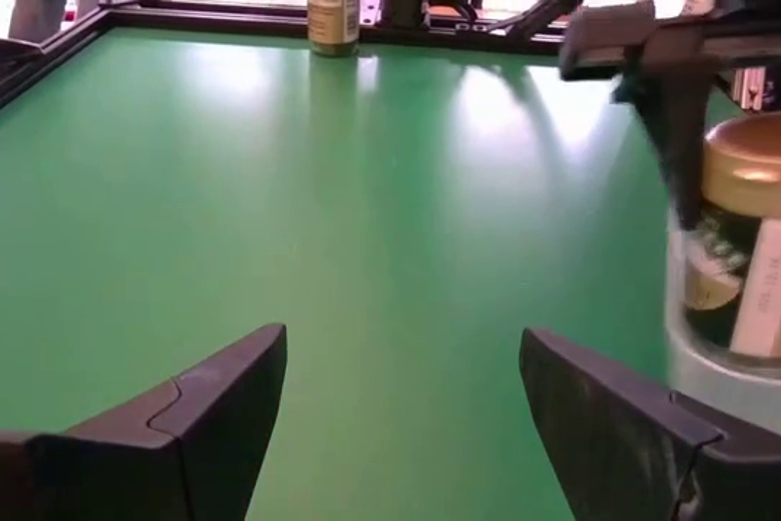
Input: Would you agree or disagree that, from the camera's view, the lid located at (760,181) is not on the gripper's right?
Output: disagree
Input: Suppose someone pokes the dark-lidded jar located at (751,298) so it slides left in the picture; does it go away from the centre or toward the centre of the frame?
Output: toward the centre
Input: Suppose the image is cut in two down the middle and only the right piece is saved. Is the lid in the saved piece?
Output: yes
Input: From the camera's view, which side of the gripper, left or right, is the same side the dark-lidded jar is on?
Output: right
